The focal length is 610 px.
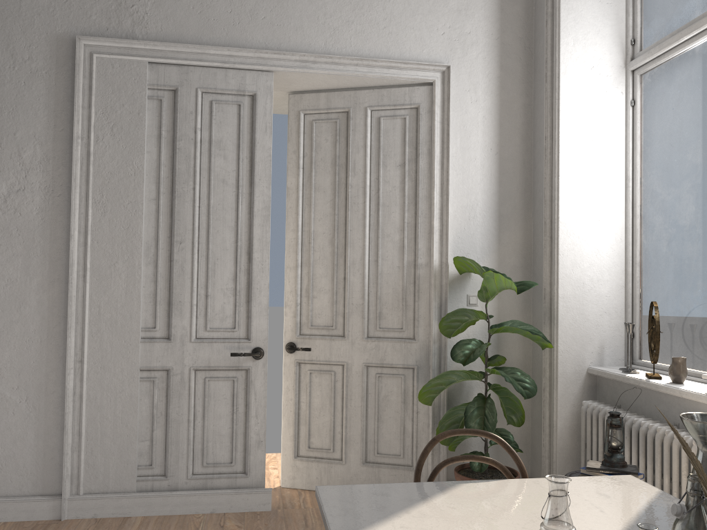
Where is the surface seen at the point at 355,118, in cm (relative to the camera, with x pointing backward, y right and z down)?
(-428, 1, -106)

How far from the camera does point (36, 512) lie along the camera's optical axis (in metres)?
3.64

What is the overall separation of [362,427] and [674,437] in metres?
1.96

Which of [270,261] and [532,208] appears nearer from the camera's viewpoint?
[532,208]

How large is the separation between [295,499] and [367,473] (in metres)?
0.51

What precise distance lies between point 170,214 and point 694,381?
3.19m

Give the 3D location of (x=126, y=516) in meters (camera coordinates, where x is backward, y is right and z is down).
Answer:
(-3.72, -1.38, 1.50)

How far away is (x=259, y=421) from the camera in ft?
12.8

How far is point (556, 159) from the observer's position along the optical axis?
3891 mm

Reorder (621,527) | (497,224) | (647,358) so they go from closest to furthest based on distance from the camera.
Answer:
(621,527)
(647,358)
(497,224)

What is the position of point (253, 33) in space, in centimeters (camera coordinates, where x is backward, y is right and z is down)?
(-395, -65, -153)

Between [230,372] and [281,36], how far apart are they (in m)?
2.20

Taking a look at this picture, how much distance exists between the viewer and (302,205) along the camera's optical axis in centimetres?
437

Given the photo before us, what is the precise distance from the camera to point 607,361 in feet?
12.8

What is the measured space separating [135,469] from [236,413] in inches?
26.9

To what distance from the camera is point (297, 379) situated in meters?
4.32

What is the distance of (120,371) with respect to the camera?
12.4ft

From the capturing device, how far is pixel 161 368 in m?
3.82

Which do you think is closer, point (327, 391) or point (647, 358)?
point (647, 358)

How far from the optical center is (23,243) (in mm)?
3700

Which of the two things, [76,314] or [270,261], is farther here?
[270,261]

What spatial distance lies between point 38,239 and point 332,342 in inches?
77.7

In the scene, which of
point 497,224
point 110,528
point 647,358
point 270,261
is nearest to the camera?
point 110,528
